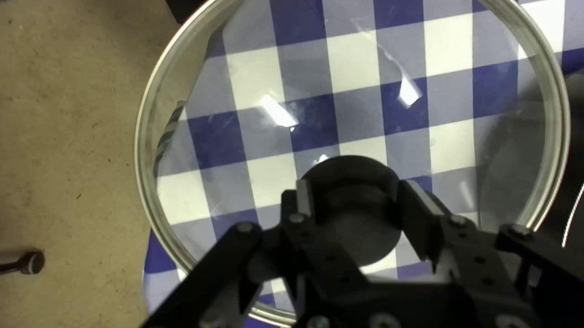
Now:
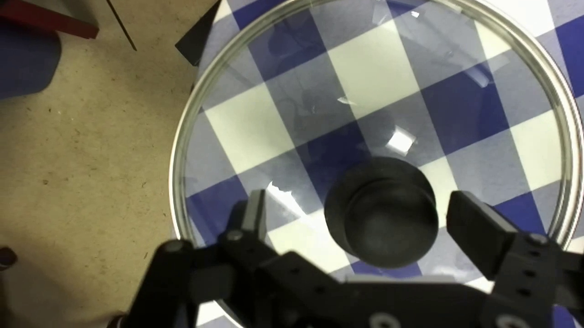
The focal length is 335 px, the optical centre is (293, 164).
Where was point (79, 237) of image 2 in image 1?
[8, 162]
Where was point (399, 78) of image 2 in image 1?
[369, 73]
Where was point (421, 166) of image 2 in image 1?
[368, 138]
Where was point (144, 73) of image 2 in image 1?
[125, 15]
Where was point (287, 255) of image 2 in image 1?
on the gripper
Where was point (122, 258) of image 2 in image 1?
[51, 193]
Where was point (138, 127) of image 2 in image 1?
[104, 67]
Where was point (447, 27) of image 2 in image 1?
[408, 46]
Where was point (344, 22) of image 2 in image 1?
[342, 21]
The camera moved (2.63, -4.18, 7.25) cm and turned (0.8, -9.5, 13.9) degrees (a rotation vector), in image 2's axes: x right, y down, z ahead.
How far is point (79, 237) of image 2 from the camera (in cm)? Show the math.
In image 1: (8, 162)
Lens distortion: small
Without the rotation = (8, 162) rotated by (-0.8, 9.5, -13.9) degrees = (99, 221)
Parallax in x = 99 - 79 = 20 px
Pixels from centre = 99 - 293 = -194 px
Depth = (focal length * move right - pixels from centre * move ahead) / parallax = (335 * 2.63 - (-194) * 7.25) / 20 = (881.05 - (-1406.5)) / 20 = 2287.55 / 20 = 114.4 cm
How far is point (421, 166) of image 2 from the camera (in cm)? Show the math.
In image 1: (368, 138)
Lens distortion: small
Without the rotation = (368, 138) rotated by (-0.8, 9.5, -13.9) degrees = (420, 116)
Parallax in y = 116 - 166 = -50 px
Pixels from centre = 116 - 164 = -48 px
Depth = (focal length * move down - pixels from centre * move ahead) / parallax = (335 * (-4.18) - (-48) * 7.25) / (-50) = (-1400.3 - (-348)) / (-50) = -1052.3 / (-50) = 21.0 cm
